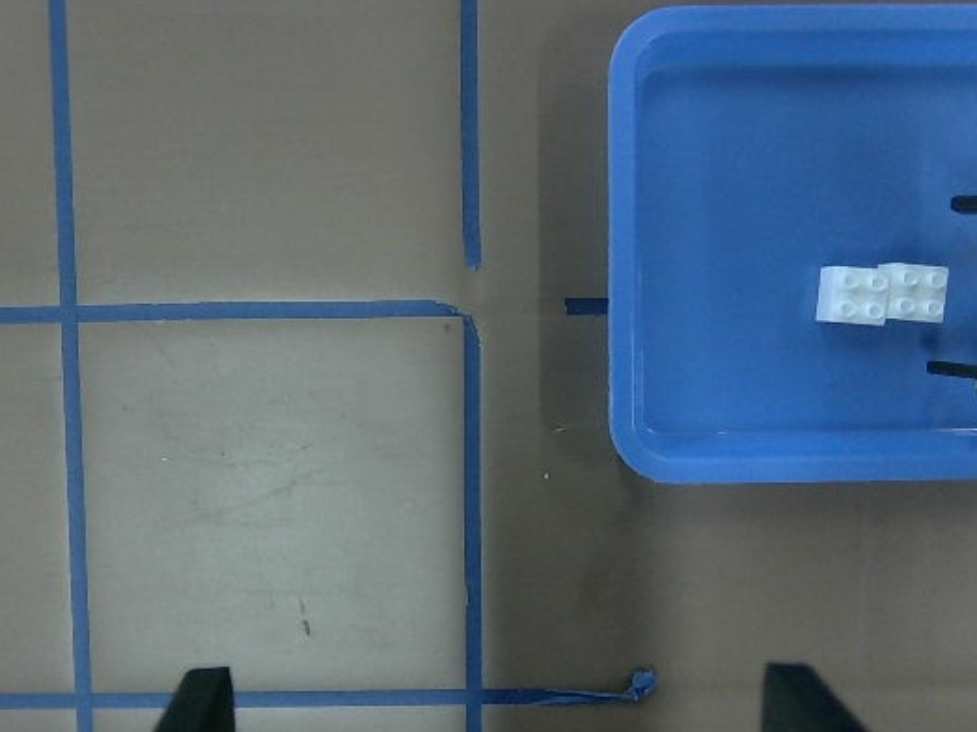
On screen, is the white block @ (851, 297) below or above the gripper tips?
above
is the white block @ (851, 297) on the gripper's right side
yes
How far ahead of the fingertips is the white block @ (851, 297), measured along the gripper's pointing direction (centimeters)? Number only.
34.4
